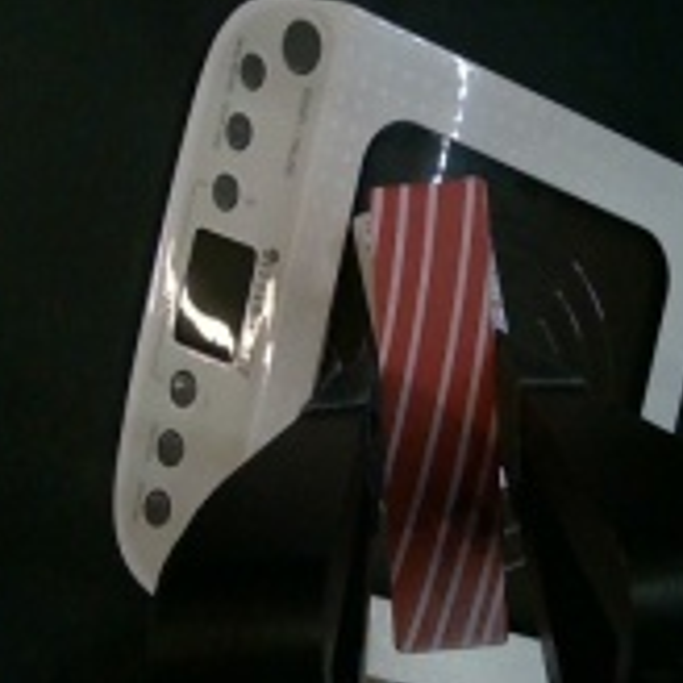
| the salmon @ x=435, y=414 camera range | 0.129 m. |
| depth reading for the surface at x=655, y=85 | 0.241 m. |
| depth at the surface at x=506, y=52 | 0.232 m. |
